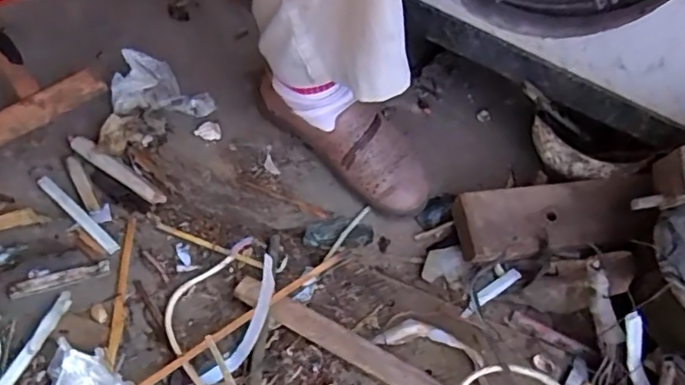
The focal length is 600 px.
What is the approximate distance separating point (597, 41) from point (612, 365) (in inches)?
11.75

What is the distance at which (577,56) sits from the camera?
59.7cm

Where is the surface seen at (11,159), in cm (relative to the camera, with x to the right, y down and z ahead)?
(-35.6, -3.5, 63.4)

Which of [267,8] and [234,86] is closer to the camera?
[267,8]

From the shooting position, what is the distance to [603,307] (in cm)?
51.1

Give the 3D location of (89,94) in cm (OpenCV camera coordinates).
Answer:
(-28.6, -10.9, 67.2)

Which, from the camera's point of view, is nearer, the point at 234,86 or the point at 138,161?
the point at 138,161

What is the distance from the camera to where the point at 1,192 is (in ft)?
1.994

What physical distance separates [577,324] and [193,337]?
1.167 feet

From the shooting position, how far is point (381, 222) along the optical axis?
619 mm

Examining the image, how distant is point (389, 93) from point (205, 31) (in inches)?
14.48

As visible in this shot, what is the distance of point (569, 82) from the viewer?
621 mm

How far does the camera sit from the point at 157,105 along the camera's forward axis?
0.693 meters

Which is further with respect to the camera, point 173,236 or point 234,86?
point 234,86

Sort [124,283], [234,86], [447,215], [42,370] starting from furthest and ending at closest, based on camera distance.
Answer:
[234,86] → [447,215] → [124,283] → [42,370]

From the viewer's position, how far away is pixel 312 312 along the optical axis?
0.531 metres

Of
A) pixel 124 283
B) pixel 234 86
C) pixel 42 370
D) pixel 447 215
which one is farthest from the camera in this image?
pixel 234 86

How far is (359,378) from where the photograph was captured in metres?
0.507

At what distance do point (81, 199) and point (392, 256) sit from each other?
32.1 cm

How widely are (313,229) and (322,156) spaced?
90 millimetres

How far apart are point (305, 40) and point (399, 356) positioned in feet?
0.952

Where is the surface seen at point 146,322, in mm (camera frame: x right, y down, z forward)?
(-179, 119, 532)

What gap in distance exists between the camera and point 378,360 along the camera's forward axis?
51.0 cm
